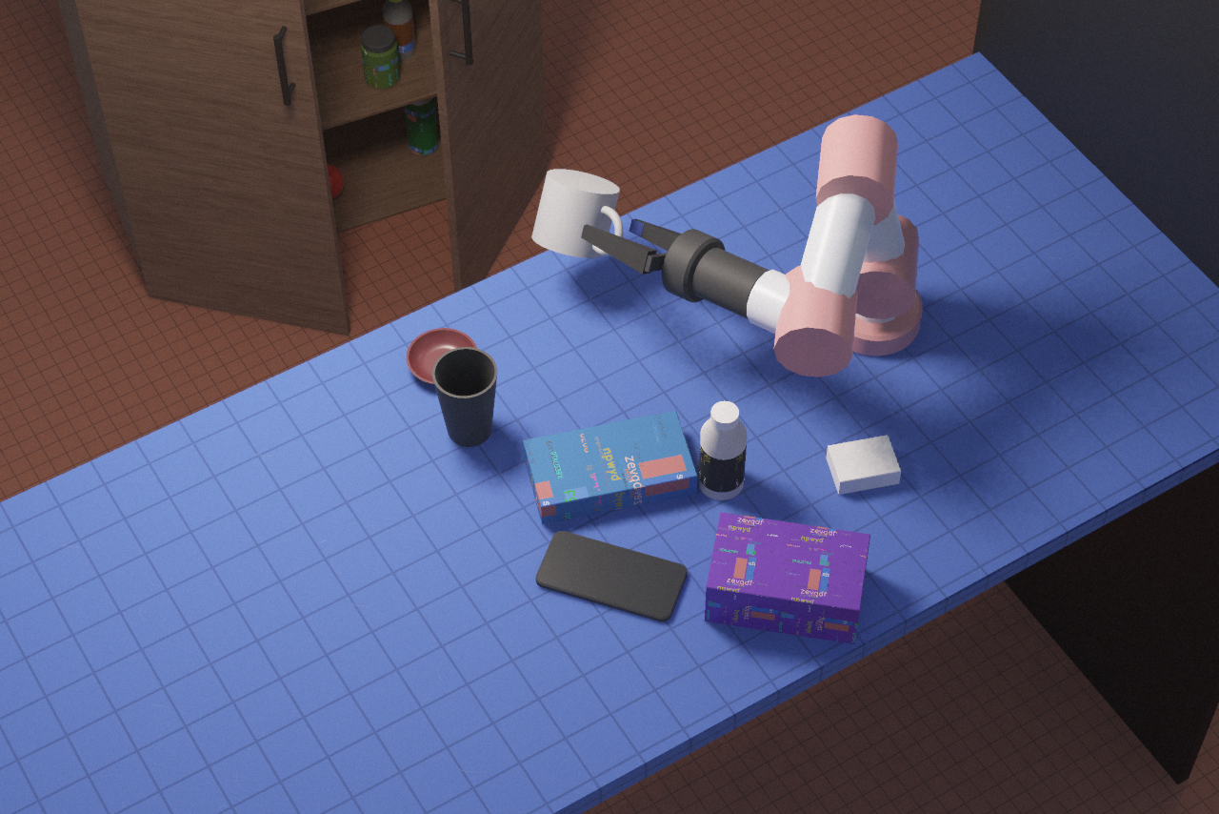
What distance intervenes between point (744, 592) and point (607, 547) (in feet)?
0.60

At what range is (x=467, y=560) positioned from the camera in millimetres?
2532

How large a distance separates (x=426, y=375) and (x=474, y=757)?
499 mm

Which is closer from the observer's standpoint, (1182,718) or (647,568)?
(647,568)

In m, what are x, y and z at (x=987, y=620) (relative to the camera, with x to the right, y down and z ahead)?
(0.577, 0.325, 3.565)

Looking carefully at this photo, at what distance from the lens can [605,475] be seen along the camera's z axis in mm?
2558

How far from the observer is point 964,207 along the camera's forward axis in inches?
111.90

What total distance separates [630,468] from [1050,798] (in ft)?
3.73

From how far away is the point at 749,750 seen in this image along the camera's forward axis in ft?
11.25

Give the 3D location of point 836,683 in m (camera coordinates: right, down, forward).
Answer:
(0.340, 0.414, 3.497)

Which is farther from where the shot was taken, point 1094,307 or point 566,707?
point 1094,307

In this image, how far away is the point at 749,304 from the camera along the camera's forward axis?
2.52m

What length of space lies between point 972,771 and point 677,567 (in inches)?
41.88

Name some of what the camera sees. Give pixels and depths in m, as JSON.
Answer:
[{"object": "cup", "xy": [466, 394], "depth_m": 2.630}, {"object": "box", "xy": [787, 578], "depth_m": 2.437}]

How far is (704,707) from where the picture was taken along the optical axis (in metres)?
2.42

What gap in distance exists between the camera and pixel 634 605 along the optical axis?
97.88 inches

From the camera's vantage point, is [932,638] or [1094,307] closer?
[1094,307]

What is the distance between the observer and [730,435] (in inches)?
98.44
